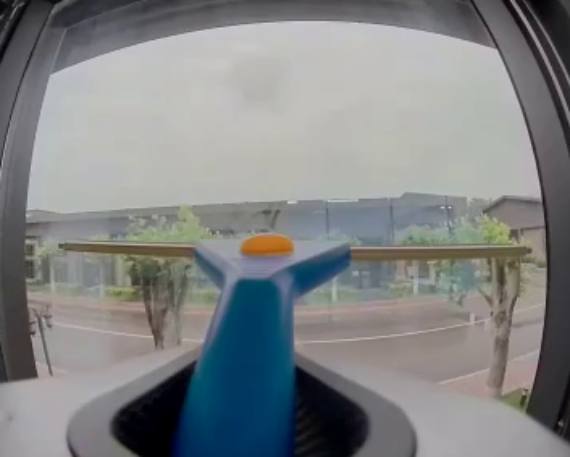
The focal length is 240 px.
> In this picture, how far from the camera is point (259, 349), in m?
Approximately 0.073 m.
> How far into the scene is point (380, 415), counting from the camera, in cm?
Approximately 5.4 cm.
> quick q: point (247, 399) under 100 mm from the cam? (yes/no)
Yes.
